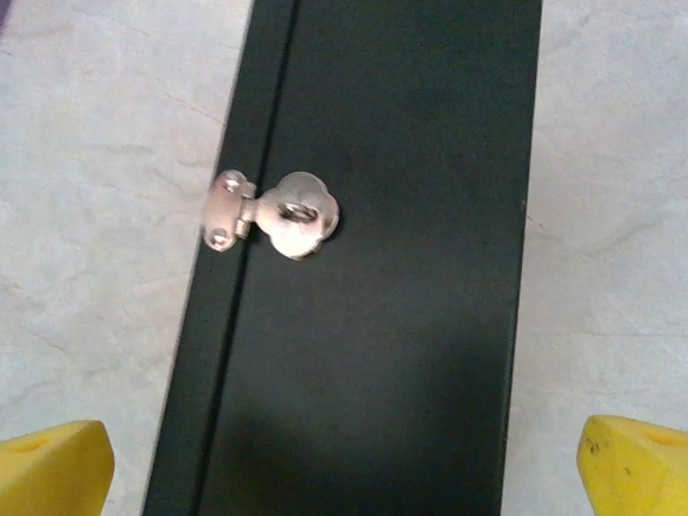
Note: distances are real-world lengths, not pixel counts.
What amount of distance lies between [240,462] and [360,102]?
3.83 inches

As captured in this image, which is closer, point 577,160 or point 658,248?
point 658,248

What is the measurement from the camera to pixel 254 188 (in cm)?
12.9

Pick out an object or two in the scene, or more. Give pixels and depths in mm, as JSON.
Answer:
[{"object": "small silver metal hasp", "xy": [273, 215], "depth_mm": 122}]

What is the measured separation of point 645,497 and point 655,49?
30.5 centimetres

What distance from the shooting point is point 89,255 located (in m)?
0.368

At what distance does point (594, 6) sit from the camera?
30.4 cm

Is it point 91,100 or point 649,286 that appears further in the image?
point 91,100

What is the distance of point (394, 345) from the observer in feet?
0.356

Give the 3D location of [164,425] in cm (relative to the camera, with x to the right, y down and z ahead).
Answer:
(-4.7, 4.4, 12.0)

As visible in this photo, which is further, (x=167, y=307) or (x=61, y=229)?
(x=61, y=229)

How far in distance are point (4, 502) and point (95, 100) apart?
1.386 ft

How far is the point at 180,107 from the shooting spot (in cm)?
37.9

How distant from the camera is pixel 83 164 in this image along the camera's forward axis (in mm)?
394

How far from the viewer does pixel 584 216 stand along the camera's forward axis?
0.900 ft

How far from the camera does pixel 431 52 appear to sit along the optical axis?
0.122 metres

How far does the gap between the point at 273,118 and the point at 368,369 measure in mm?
75

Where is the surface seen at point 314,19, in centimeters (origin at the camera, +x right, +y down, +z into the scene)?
(-0.8, -6.9, 13.6)
